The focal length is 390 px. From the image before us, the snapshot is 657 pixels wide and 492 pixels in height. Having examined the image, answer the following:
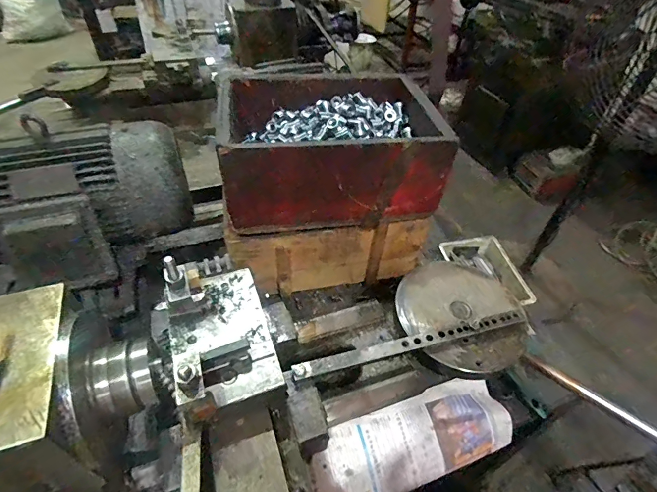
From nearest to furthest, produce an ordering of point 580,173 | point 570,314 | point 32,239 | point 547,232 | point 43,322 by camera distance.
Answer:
1. point 43,322
2. point 32,239
3. point 570,314
4. point 547,232
5. point 580,173

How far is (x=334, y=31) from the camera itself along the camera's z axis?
1.270 meters

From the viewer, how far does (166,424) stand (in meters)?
0.444

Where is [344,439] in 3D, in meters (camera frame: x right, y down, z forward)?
(0.022, 0.271, 0.543)

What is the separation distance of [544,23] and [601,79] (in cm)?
37.5

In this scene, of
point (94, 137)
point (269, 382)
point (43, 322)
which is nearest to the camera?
point (43, 322)

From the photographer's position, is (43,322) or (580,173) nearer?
(43,322)

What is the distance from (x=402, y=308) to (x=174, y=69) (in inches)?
35.52

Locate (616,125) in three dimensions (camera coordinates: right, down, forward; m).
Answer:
(1.727, -0.722, 2.331)

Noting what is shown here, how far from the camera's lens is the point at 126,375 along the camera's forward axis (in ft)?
1.226

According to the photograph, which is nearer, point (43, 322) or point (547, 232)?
point (43, 322)

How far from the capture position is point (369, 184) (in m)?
0.605

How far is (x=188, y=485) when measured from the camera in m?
0.374

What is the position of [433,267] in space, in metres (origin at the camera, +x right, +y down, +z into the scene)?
(0.168, 0.034, 0.621)

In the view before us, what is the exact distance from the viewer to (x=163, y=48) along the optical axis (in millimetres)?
1109

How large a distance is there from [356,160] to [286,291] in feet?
0.949

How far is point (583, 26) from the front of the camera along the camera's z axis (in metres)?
1.634

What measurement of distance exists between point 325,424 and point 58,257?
1.432 feet

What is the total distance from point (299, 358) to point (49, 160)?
456 millimetres

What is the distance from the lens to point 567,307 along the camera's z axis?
1.654m

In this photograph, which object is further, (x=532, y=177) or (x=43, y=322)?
(x=532, y=177)

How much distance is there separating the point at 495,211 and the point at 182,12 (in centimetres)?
220.5

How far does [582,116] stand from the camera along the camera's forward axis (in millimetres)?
2111
